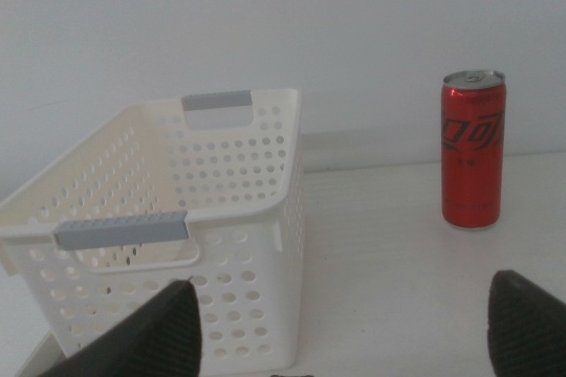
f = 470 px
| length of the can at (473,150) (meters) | 0.148 |
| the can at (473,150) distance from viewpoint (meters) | 0.410 |
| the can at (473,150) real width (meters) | 0.051 |
